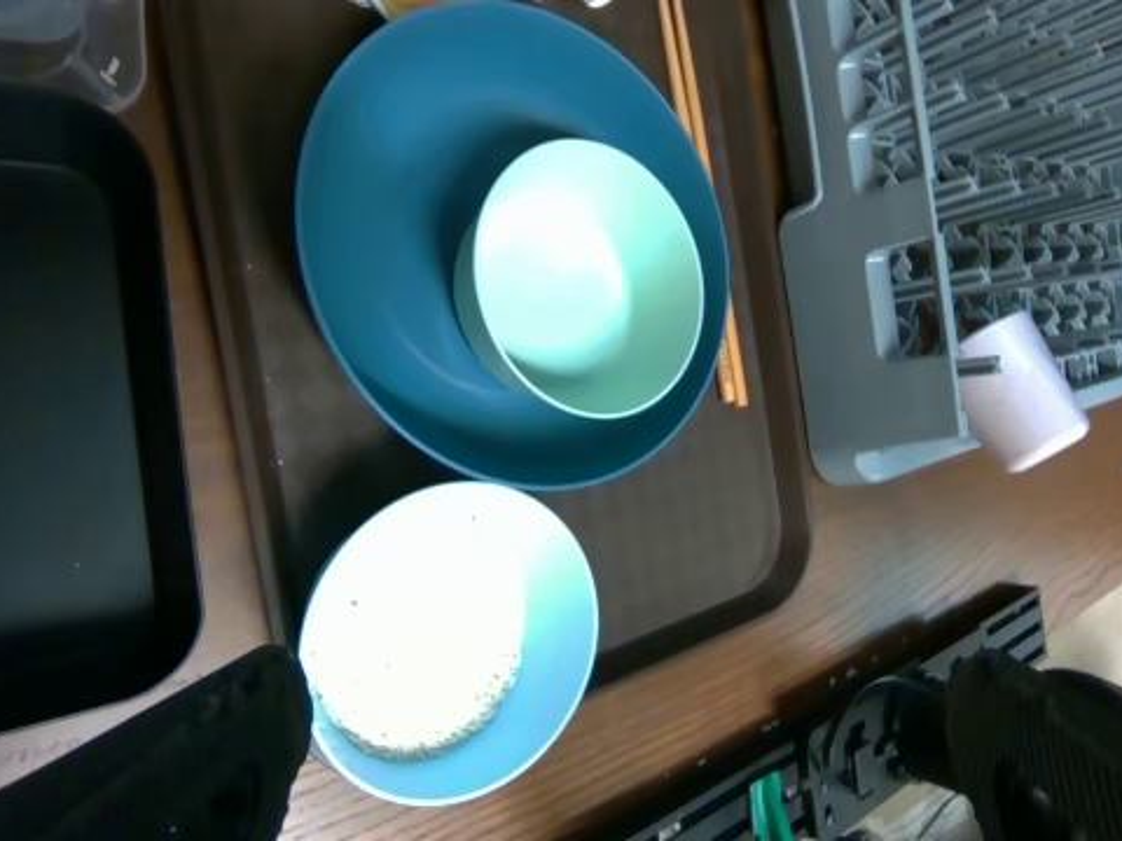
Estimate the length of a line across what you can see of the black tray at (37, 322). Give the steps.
Physical size ≈ 19.3 cm
Edges: (37, 89), (37, 723)
Apparent size = 723 − 89 = 634 px
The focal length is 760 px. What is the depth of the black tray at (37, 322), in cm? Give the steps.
Depth = focal length × physical size ÷ apparent size = 760 × 19.3 ÷ 634 = 23.1 cm
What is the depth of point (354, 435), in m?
0.31
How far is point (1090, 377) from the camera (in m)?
0.67
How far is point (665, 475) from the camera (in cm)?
40.4
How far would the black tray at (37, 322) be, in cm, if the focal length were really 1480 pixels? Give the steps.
Depth = focal length × physical size ÷ apparent size = 1480 × 19.3 ÷ 634 = 45.1 cm
